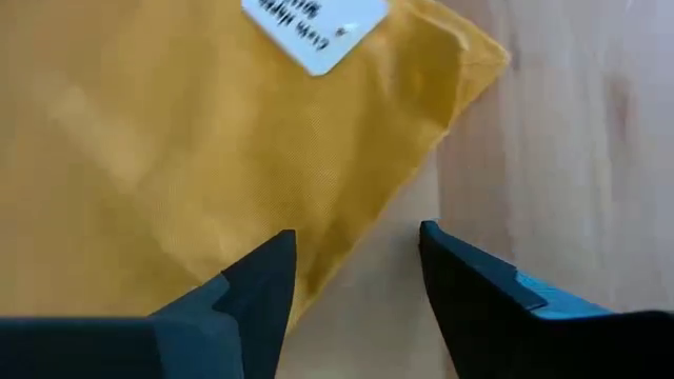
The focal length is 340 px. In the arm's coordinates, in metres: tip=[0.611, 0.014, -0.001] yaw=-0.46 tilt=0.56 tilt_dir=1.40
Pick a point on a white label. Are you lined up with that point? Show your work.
White label: at (340, 26)
Spot straight below the gripper: (370, 248)
Error right in the picture ≈ -0.009 m
Error up in the picture ≈ 0.077 m
Picture right, in the arm's axes = (cos(yaw), sin(yaw)) = (cos(-0.46), sin(-0.46)) = (0.896, -0.444)
Picture up, in the arm's axes = (-sin(yaw), cos(yaw)) = (0.444, 0.896)
Move = error right · picture right + error up · picture up = -0.009 · (0.896, -0.444) + 0.077 · (0.444, 0.896) = (0.026, 0.073) m
Target = tip + move = (0.611, 0.014) + (0.026, 0.073) = (0.637, 0.087) m
Distance to move = √(0.026² + 0.073²) = 0.077 m
Lined up (within 0.02 m)? 0.077 ≥ 0.02, so no
